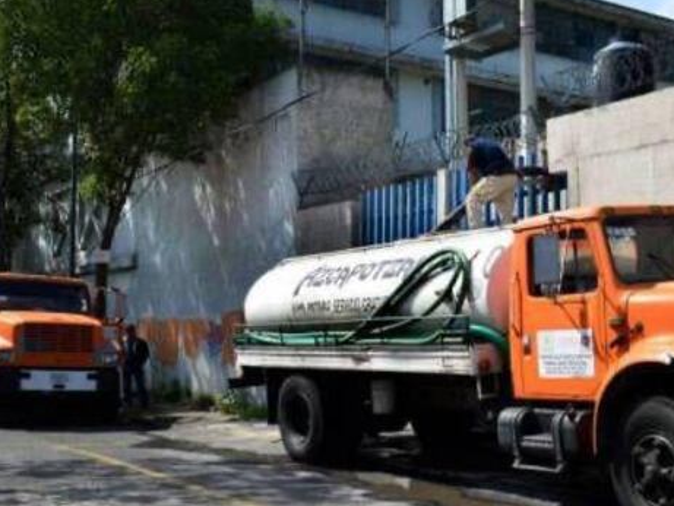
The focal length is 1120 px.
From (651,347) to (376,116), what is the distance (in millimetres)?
12433

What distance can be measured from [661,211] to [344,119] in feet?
35.7

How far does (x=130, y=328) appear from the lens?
21.5m

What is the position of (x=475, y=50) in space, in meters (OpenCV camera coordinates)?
(1.96, -2.85, 15.76)

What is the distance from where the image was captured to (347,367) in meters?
11.3

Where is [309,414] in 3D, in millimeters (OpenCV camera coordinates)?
(-301, 1756, 12093)

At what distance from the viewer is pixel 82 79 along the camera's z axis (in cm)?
1880

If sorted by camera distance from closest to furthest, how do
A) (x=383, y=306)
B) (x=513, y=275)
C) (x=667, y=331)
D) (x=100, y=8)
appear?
1. (x=667, y=331)
2. (x=513, y=275)
3. (x=383, y=306)
4. (x=100, y=8)

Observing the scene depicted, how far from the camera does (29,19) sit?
730 inches

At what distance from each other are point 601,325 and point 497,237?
178 cm

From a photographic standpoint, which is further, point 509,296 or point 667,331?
point 509,296

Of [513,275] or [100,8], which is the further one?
[100,8]

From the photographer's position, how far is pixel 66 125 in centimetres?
1975

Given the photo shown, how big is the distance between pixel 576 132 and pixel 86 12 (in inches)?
368

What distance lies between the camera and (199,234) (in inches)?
865

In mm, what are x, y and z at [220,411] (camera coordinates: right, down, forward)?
(-2049, 2783, 19579)

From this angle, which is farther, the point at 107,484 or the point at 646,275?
the point at 107,484

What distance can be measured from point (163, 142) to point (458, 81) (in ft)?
19.1

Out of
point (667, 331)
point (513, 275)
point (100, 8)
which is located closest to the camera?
point (667, 331)

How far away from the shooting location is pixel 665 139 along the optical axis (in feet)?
37.6

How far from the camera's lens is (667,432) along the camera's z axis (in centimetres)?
735

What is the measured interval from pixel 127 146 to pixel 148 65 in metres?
2.20

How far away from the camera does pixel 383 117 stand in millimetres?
19598
